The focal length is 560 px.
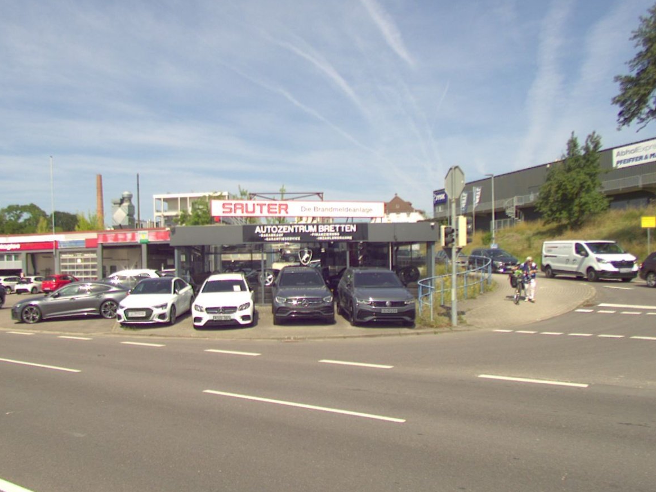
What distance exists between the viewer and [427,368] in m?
10.5

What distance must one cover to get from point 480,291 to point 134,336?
555 inches

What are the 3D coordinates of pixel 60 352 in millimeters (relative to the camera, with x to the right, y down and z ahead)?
(-6270, 2411, 12388)

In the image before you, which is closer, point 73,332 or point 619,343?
point 619,343

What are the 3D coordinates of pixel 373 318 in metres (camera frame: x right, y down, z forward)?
(1.24, 2.05, 16.36)

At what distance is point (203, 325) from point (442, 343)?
6.65 metres

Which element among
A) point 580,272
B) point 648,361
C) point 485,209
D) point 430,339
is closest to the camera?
point 648,361

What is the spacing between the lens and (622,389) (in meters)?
8.67

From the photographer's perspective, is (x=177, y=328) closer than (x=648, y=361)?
No

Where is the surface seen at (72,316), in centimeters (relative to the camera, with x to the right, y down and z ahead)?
(-928, 250, 1935)

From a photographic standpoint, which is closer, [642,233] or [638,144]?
[642,233]

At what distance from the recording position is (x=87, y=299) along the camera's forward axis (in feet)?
63.8

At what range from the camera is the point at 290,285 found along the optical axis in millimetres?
19147

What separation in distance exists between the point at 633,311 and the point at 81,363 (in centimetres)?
1563

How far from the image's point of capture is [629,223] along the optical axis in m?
48.9

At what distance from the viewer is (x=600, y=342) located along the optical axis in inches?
512

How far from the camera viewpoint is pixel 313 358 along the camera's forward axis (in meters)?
11.6

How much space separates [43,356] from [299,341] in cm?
649

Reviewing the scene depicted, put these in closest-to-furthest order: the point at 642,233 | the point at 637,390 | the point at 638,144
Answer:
the point at 637,390
the point at 642,233
the point at 638,144

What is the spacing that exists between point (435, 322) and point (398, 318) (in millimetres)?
1064

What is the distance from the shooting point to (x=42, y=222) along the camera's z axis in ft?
242

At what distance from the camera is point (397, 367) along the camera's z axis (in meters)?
10.5

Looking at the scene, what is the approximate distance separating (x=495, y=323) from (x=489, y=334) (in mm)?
1731
